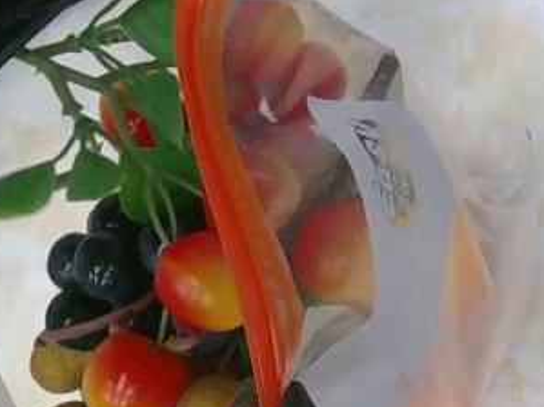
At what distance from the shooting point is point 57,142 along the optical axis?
427 mm

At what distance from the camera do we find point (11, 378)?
41.3cm

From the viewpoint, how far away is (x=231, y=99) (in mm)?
135

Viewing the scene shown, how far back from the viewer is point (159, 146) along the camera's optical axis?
0.19 metres

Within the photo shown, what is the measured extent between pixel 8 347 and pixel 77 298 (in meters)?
0.24

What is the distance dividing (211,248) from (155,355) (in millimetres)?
36

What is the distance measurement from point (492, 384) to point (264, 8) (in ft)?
0.82

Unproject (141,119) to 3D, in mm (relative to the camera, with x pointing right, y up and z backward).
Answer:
(-33, 21, -186)

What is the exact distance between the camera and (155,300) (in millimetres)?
194

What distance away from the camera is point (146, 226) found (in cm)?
19.1

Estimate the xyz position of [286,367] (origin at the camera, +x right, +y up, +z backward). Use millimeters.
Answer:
(3, -28, -120)

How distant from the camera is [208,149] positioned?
0.12 m

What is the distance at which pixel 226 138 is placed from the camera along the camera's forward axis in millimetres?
126

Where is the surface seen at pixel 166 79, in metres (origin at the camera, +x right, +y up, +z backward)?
(-0.026, 0.030, -0.179)

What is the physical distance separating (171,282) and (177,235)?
1.7 centimetres

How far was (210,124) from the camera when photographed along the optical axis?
0.12 metres

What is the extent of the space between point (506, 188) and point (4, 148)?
28.9cm

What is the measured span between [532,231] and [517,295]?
3.2cm
